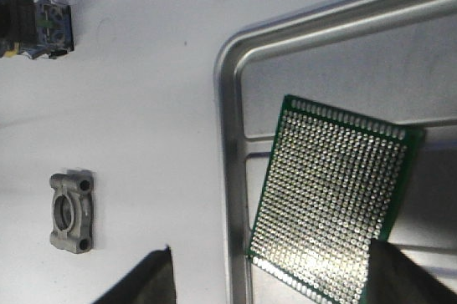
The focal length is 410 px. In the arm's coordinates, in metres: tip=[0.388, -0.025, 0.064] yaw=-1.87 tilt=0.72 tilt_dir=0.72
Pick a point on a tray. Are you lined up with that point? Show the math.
Tray: pixel (433, 52)
Spot straight below the gripper: (358, 243)
Error right in the image ≈ 0.029 m
Error up in the image ≈ 0.070 m
Image right, in the arm's axes = (cos(yaw), sin(yaw)) = (cos(-1.87), sin(-1.87)) = (-0.295, -0.956)
Image up, in the arm's axes = (-sin(yaw), cos(yaw)) = (0.956, -0.295)
Move = error right × image right + error up × image up = 0.029 × (-0.295, -0.956) + 0.070 × (0.956, -0.295) = (0.058, -0.048) m
Target = tip + move = (0.388, -0.025) + (0.058, -0.048) = (0.446, -0.073) m
Length of the move = √(0.058² + (-0.048)²) = 0.075 m
Lined up (within 0.02 m)? 0.075 ≥ 0.02, so no
